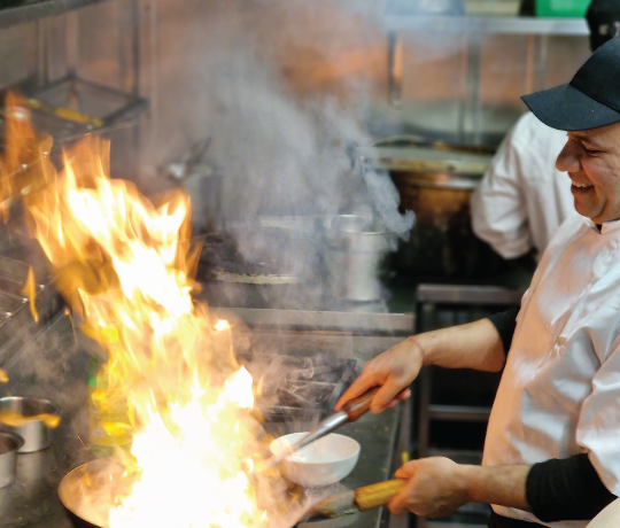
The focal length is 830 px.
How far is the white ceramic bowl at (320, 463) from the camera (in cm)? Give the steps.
Edges: (270, 450), (360, 450)
Real size ≈ 20.6 cm
Size in the image = 360 − 270 = 90 px
Depth = focal length × real size ÷ size in the image = 830 × 20.6 ÷ 90 = 190.0 cm
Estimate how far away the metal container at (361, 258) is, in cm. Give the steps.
Edges: (358, 215), (358, 302)
Real size ≈ 28.5 cm
Size in the image = 302 − 215 = 87 px
Depth = focal length × real size ÷ size in the image = 830 × 28.5 ÷ 87 = 271.9 cm
